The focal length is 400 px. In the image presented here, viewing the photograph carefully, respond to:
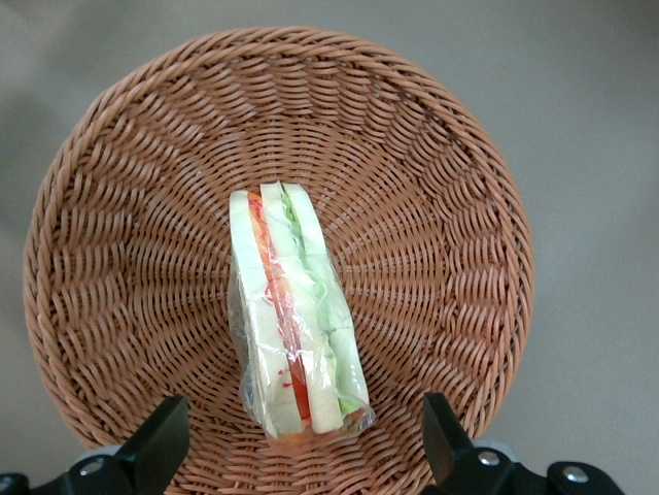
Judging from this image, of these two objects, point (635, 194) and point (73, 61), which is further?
point (635, 194)

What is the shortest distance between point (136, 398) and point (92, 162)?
0.15m

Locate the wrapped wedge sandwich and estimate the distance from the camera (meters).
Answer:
(293, 315), 0.190 meters

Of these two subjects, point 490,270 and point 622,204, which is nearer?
point 490,270

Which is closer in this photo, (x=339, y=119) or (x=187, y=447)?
(x=187, y=447)

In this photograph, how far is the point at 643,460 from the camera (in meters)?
0.30

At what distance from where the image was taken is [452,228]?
272mm

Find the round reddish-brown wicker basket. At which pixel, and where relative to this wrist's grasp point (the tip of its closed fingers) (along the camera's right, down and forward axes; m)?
[114,207], offset (-0.127, -0.081, 0.090)

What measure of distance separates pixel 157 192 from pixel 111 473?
0.21m

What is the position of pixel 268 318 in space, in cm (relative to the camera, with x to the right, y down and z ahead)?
(-3.1, 3.1, 19.0)

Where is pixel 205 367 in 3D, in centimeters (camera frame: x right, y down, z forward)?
(-8.6, 7.7, 27.0)

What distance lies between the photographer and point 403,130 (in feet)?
0.83

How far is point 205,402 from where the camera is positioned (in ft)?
0.89

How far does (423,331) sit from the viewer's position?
0.28 metres

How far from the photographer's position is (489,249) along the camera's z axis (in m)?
0.25

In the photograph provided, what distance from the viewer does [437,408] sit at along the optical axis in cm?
13.1

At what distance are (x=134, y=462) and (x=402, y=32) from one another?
29.9cm

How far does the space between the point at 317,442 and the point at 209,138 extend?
202 mm

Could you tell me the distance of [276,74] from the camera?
0.794ft
